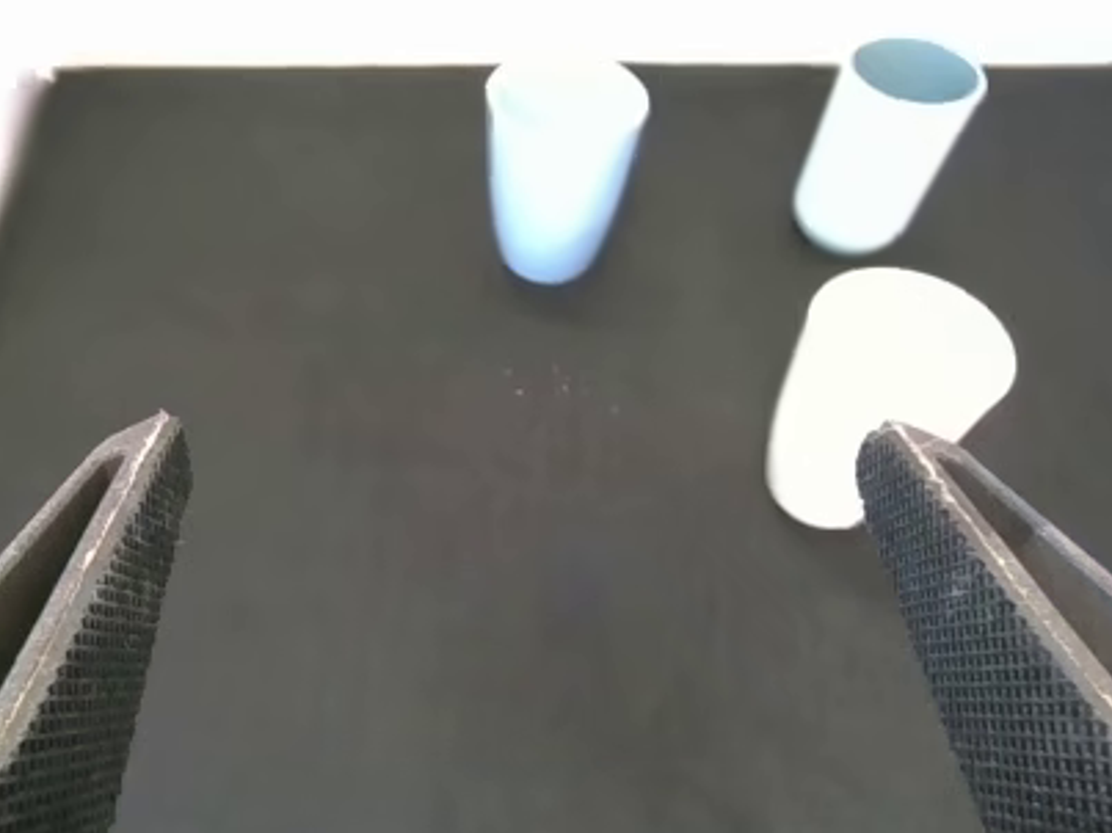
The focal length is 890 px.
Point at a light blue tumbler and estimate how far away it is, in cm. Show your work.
Pixel: (564, 106)
Opposite edges: (567, 64), (567, 279)
Apparent size = 279 − 64 = 215 px
Actual size ≈ 11.0 cm
Distance from the camera = focal length × actual size ÷ apparent size = 890 × 11.0 ÷ 215 = 45.5 cm
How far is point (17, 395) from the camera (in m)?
0.472
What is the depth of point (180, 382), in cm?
47.5
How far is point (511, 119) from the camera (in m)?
0.427
